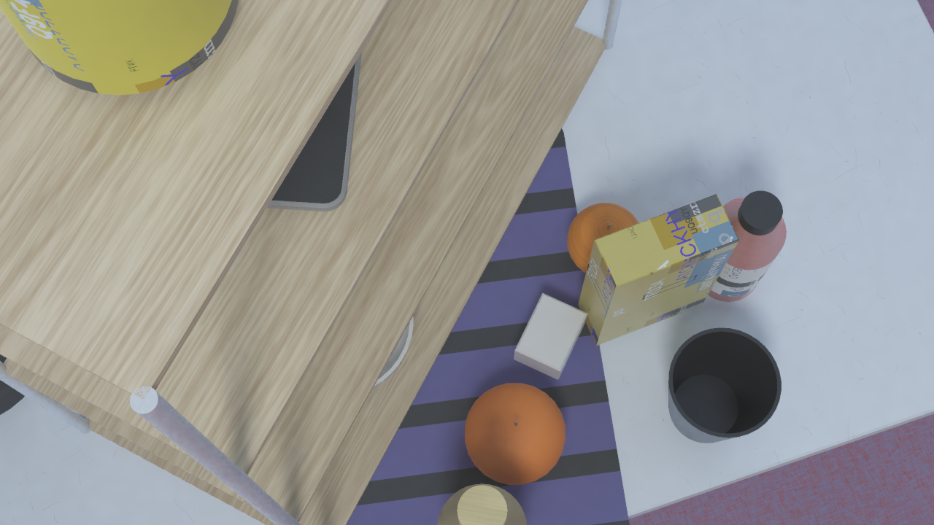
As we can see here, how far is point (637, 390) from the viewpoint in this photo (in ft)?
3.362

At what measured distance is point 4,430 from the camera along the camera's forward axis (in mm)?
1020

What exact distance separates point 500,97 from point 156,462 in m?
0.397

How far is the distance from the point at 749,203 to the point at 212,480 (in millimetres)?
422

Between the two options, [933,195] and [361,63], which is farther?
[933,195]

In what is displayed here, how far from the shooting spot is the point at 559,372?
100.3 cm

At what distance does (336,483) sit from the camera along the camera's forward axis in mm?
998

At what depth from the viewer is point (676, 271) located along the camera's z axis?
909 mm

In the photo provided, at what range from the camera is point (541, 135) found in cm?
109.0

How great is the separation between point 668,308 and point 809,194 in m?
0.174

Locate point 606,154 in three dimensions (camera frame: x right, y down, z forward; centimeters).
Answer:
(11.9, -9.2, 109.0)

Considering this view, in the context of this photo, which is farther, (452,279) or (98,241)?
(452,279)

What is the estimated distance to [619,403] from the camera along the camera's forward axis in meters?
1.021

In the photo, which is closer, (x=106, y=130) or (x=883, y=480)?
(x=106, y=130)

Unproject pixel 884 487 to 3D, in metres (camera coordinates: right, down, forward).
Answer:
(0.532, 0.287, 1.635)

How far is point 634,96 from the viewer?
1107mm

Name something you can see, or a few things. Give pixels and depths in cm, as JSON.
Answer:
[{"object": "cup", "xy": [722, 386], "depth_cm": 102.1}, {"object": "bottle", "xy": [753, 246], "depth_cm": 94.2}]

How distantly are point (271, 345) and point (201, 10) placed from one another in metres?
0.231
